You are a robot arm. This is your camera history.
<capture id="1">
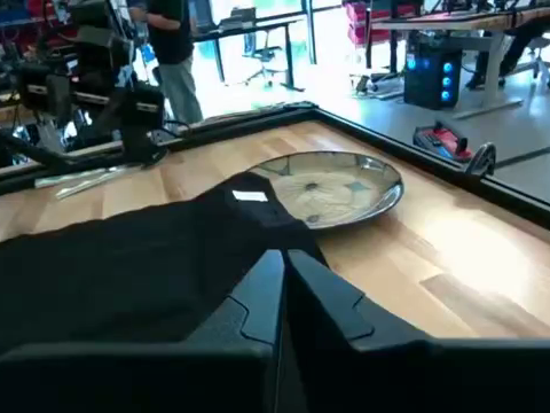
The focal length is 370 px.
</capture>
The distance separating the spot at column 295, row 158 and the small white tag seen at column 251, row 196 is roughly 11.1 cm.
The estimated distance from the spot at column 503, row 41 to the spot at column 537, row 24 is 52.3 cm.
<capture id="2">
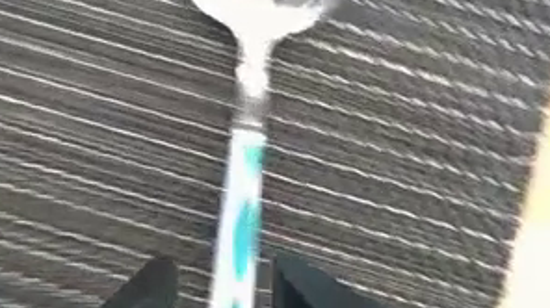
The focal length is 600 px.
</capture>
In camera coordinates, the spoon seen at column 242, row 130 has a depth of 16.0 cm.
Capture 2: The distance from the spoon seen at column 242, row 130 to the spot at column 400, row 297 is 6.0 cm.
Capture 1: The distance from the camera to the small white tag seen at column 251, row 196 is 47.5 cm.
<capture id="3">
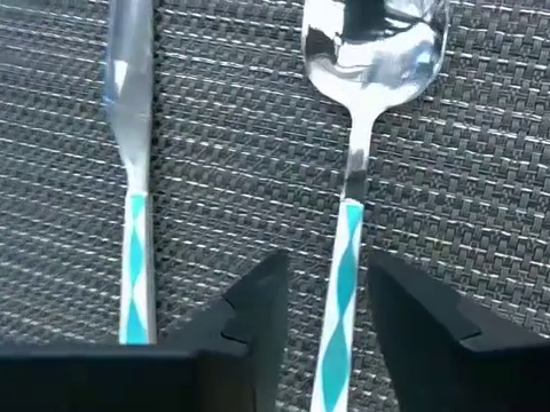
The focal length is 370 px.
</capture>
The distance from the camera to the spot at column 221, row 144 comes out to 13.4 cm.
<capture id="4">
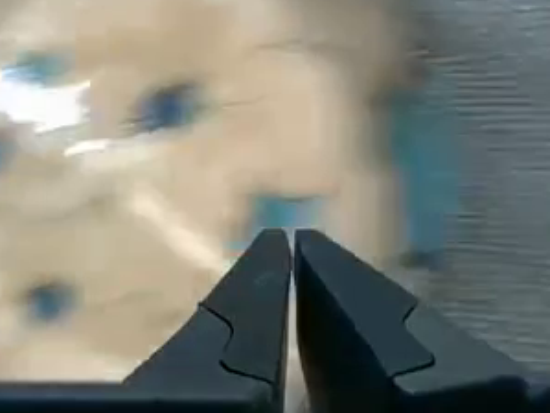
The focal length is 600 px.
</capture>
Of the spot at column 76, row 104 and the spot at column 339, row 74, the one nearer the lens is the spot at column 339, row 74.
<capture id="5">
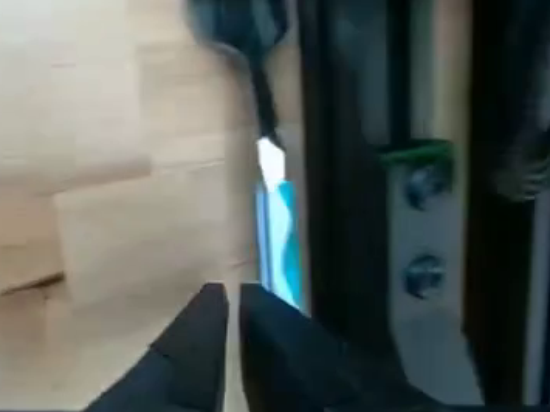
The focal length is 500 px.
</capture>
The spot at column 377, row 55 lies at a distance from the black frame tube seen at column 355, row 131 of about 1.5 cm.
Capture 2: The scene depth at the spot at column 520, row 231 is 17.0 cm.
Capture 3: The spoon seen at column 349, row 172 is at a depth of 12.2 cm.
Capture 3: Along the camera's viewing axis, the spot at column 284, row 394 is 13.7 cm out.
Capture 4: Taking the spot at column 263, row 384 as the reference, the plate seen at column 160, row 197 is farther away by 14.7 cm.
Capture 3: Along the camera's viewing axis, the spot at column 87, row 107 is 14.8 cm out.
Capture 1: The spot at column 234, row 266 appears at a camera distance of 36.4 cm.
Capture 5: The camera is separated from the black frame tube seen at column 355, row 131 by 10.5 cm.
